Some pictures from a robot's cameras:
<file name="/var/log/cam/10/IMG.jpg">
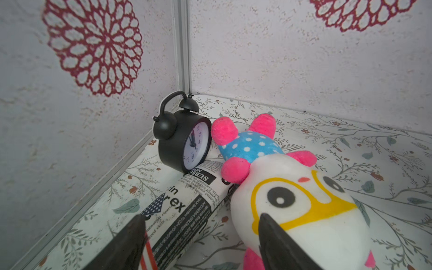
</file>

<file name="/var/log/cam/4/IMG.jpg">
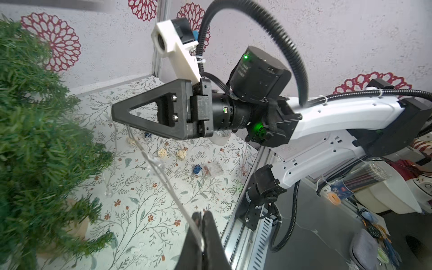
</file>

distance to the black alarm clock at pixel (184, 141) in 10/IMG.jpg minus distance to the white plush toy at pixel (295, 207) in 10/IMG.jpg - 0.071 metres
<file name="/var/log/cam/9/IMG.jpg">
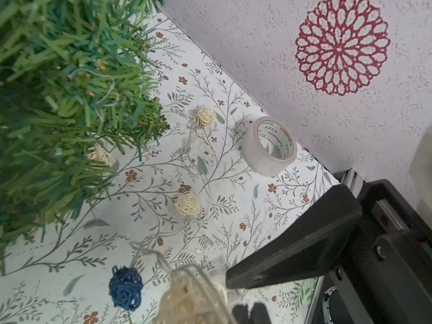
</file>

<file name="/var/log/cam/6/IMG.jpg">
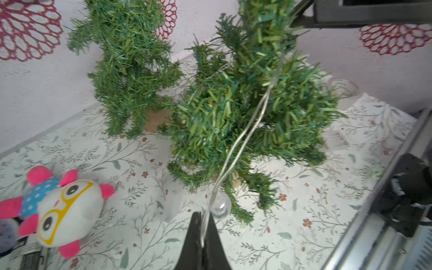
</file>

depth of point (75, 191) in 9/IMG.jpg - 0.158 metres
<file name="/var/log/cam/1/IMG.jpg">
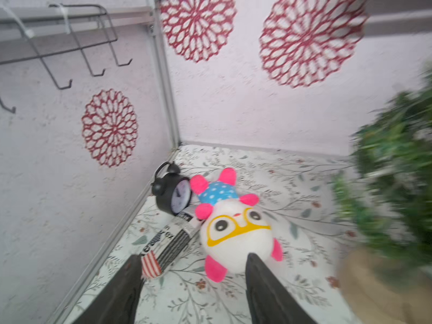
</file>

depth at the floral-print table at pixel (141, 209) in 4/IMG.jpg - 0.405 metres
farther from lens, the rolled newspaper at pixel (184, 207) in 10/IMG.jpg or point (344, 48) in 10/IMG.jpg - Point (344, 48) in 10/IMG.jpg
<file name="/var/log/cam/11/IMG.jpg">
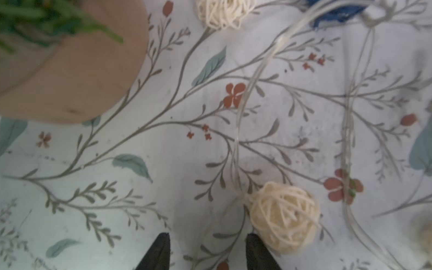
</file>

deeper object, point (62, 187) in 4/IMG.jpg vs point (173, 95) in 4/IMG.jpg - Point (62, 187) in 4/IMG.jpg
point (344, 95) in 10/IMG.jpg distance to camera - 0.415 metres
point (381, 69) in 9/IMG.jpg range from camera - 0.442 metres
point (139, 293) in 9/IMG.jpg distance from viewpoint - 0.312 metres
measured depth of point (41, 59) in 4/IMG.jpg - 0.279 metres
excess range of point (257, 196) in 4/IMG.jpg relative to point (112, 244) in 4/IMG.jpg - 0.143 metres
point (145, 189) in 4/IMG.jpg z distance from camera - 0.444 metres
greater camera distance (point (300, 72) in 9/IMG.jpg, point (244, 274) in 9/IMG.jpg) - Point (300, 72) in 9/IMG.jpg
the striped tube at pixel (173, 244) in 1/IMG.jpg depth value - 0.324 metres
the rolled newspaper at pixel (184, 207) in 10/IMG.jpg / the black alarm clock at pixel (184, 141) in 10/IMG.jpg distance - 0.076 metres
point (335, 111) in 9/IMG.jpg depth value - 0.530 metres
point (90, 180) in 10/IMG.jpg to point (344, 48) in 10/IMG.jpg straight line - 0.585 metres
